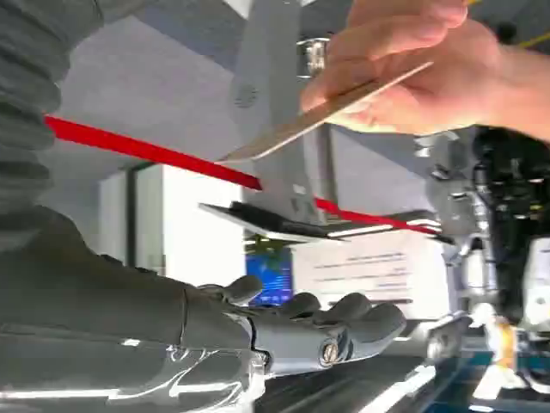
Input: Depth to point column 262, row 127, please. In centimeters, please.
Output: 129.5
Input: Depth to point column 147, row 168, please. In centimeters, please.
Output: 349.9
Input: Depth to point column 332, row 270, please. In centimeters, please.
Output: 818.6
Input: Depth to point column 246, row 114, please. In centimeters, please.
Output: 134.5
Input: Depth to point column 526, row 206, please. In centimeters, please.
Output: 160.0
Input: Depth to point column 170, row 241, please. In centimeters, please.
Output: 323.6
